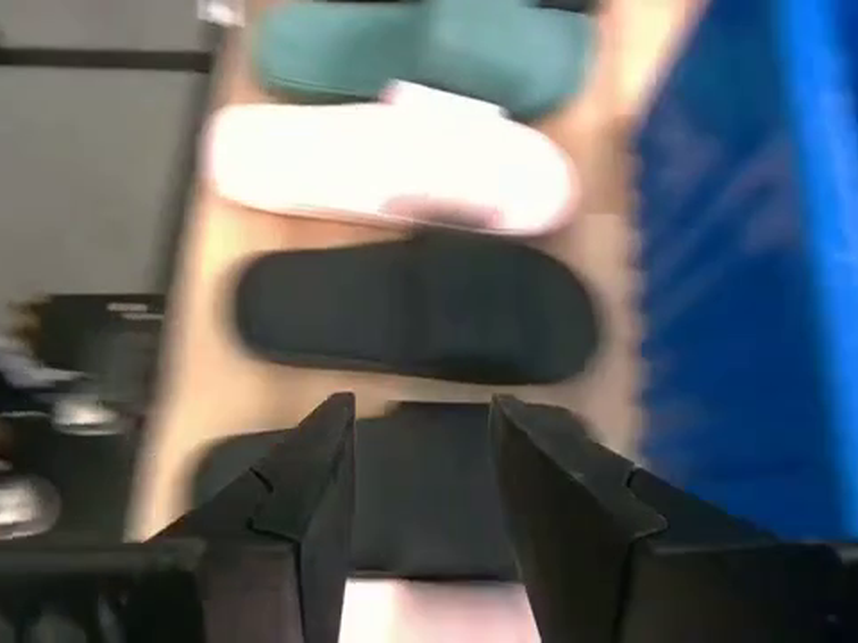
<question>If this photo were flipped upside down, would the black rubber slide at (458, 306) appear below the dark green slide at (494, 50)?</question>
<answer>no</answer>
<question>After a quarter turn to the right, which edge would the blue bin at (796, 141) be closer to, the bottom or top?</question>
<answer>bottom</answer>
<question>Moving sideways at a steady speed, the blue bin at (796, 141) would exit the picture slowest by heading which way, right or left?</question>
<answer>left</answer>
